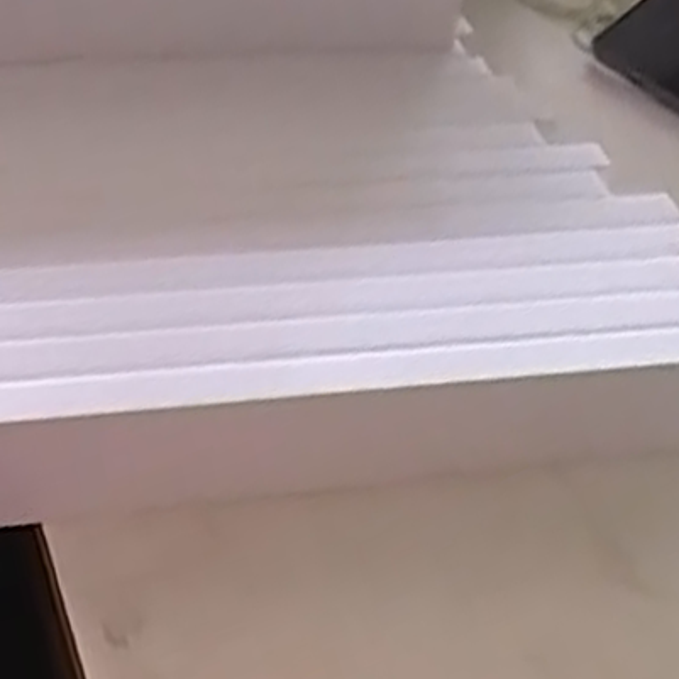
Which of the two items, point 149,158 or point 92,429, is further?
point 149,158

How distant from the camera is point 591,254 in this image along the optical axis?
466 mm

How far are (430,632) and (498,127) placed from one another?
8.75 inches

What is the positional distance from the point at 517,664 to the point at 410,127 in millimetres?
223

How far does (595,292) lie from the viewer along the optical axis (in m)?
0.452

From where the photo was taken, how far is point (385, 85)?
21.19 inches

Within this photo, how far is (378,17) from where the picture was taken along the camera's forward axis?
21.46 inches

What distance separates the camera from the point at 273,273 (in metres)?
0.440

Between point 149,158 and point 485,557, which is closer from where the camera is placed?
point 485,557

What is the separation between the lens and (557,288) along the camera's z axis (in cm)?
45.1

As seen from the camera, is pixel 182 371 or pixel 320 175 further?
pixel 320 175

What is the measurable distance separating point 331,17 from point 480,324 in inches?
6.98

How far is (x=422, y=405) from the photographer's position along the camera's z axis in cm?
41.4

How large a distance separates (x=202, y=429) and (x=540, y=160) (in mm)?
196

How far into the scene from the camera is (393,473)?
1.398 ft

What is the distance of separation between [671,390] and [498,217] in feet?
0.295

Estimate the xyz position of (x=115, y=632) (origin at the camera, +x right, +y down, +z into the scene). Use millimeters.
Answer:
(-70, 92, 379)

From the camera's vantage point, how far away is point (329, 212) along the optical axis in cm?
46.7

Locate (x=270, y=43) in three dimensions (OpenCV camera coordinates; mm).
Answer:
(-31, -128, 543)

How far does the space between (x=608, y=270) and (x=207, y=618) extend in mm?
192

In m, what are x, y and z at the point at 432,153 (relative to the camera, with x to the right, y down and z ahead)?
(0.036, -0.073, 0.502)

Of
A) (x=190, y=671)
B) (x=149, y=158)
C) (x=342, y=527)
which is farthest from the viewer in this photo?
(x=149, y=158)

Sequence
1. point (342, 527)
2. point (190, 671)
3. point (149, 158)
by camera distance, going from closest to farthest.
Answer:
point (190, 671) < point (342, 527) < point (149, 158)
